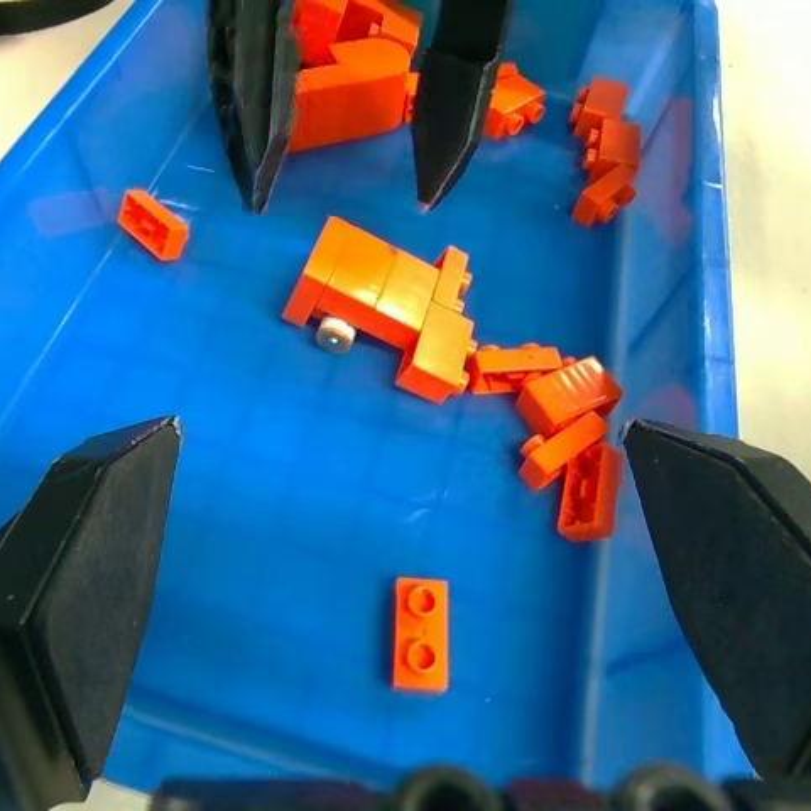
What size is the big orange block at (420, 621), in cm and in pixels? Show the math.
Real size ~ 2.9 cm
Edges: (420, 580), (420, 690)
Size in the image = 690 - 580 = 110 px
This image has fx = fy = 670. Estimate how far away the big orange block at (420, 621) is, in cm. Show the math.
Distance from the camera = focal length * real size / size in the image = 670 * 2.9 / 110 = 17.7 cm
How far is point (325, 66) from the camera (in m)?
0.283
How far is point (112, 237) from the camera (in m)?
0.260
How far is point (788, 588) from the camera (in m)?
0.067
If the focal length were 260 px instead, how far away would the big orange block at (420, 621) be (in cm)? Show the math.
Distance from the camera = focal length * real size / size in the image = 260 * 2.9 / 110 = 6.9 cm
